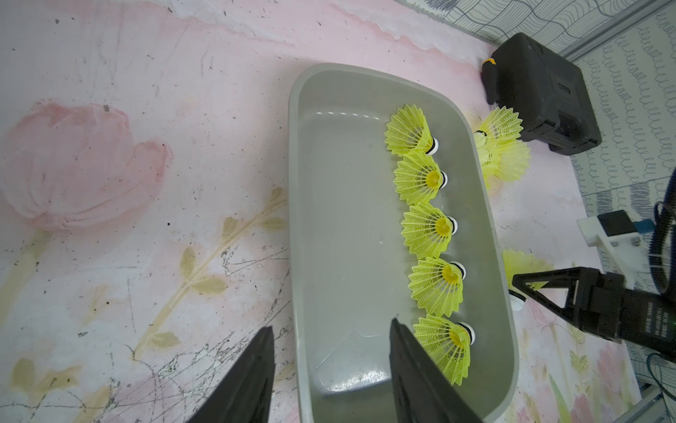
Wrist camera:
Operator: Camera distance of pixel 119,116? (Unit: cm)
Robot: 21.7 centimeters.
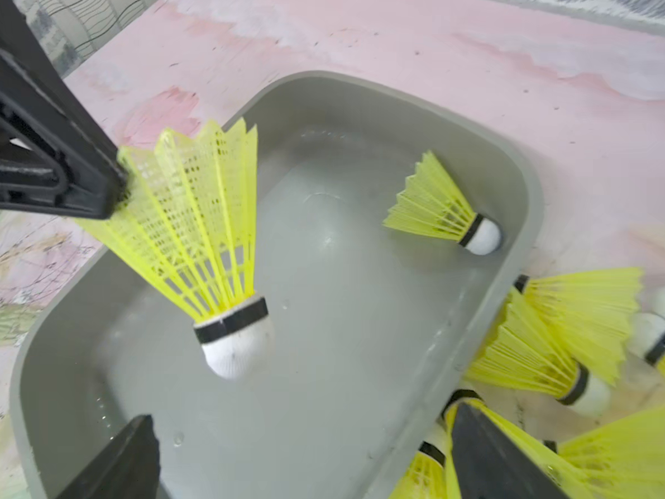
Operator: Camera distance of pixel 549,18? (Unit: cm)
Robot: 39.7 centimeters.
